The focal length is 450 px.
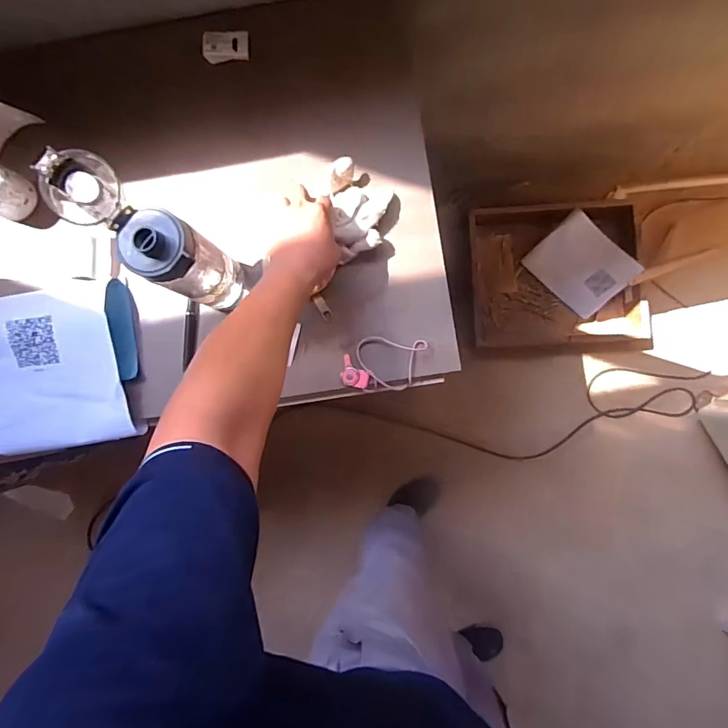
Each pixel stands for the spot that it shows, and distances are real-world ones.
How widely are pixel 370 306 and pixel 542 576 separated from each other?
1091mm

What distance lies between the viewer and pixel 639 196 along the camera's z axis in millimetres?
1295

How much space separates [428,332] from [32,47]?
64.6cm

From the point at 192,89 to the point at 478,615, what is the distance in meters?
1.41

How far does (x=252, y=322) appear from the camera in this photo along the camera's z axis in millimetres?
402

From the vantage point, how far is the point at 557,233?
126.5 cm

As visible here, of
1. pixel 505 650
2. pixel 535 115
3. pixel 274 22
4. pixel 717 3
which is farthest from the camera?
pixel 505 650

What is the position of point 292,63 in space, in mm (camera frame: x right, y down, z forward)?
(-124, -529, 798)

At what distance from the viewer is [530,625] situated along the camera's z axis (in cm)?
125.9

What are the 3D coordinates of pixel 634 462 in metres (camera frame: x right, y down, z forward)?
(0.805, 0.292, 1.311)

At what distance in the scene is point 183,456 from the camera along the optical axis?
0.30 metres

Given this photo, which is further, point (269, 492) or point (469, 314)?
point (469, 314)

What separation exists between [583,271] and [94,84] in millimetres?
1204

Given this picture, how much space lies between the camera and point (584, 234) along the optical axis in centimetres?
123.2

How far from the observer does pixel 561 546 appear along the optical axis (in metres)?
1.30

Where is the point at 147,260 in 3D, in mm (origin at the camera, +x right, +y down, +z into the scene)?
(-210, -101, 446)

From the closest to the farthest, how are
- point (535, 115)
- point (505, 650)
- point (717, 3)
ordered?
point (717, 3), point (535, 115), point (505, 650)

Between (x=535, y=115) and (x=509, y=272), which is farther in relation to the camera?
(x=509, y=272)

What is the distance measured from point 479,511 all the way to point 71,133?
1.25 m

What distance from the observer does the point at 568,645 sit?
1.25 m

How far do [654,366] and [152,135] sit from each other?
1.38 metres

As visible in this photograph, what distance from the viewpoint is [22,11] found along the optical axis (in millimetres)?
587

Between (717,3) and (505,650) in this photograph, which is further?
(505,650)
